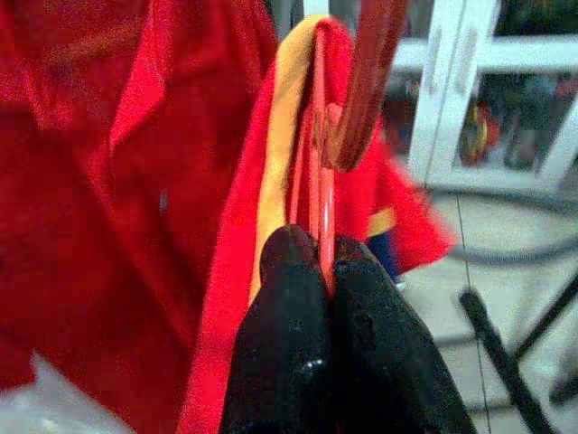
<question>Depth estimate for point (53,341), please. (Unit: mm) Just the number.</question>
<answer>317</answer>
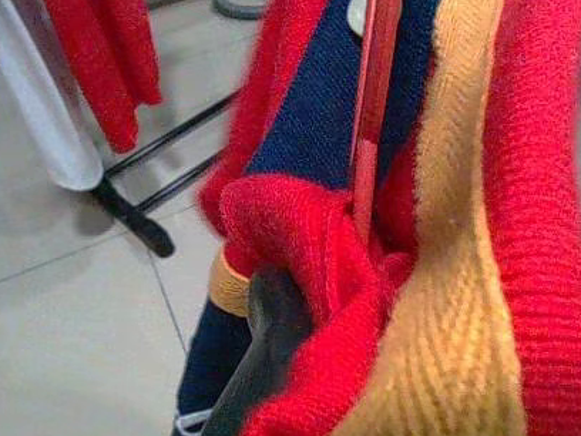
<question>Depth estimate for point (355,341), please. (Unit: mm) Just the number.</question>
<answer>63</answer>
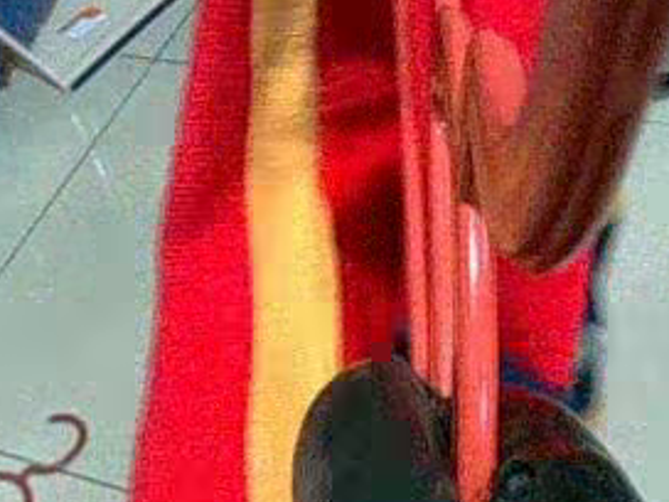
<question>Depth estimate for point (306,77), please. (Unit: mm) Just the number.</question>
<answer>152</answer>
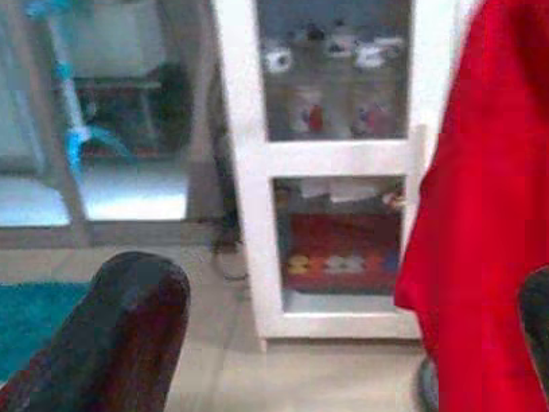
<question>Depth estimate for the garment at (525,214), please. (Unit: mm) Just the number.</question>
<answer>239</answer>
